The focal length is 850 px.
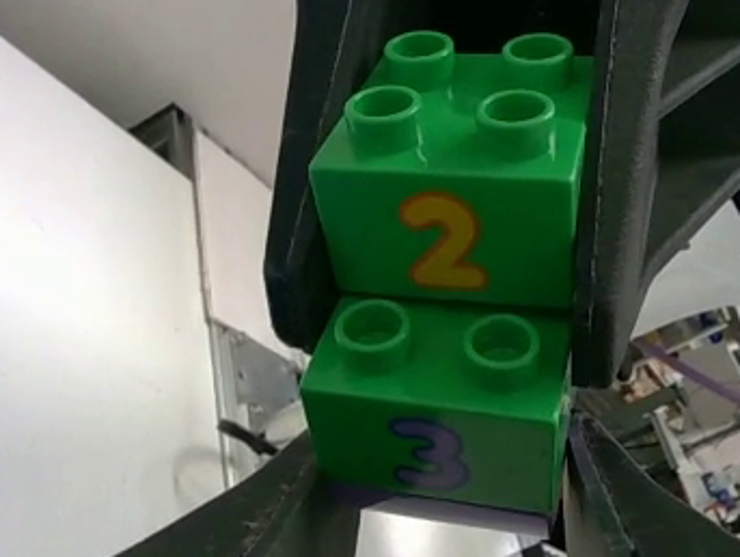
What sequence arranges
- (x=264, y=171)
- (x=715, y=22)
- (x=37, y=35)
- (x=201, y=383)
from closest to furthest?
1. (x=715, y=22)
2. (x=201, y=383)
3. (x=37, y=35)
4. (x=264, y=171)

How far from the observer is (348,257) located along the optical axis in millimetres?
107

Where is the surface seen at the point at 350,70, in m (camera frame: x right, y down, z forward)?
(-0.002, -0.028, 0.116)

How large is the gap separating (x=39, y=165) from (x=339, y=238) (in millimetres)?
493

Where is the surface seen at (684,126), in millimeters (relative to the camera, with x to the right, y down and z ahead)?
(57, -27, 147)

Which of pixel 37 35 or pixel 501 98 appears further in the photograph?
pixel 37 35

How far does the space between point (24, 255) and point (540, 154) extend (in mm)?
457

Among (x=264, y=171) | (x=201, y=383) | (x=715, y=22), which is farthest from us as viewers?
(x=264, y=171)

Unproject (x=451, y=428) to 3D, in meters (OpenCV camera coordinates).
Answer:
(0.010, 0.018, 0.099)

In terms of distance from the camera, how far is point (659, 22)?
0.102 m

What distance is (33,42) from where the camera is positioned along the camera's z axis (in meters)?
0.651

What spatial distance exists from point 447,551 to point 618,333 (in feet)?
2.387

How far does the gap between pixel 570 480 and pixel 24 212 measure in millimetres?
468

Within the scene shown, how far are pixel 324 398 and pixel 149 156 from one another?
0.599 metres

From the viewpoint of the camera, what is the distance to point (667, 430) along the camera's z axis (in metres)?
3.109

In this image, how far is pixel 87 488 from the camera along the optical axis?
1.487 feet

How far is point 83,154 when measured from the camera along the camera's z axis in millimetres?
599

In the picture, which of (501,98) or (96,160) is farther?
(96,160)

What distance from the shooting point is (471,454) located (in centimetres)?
10.2

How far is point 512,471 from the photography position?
102mm

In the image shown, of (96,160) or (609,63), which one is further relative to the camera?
(96,160)

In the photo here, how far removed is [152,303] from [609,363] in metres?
0.514

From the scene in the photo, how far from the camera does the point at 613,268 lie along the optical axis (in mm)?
94
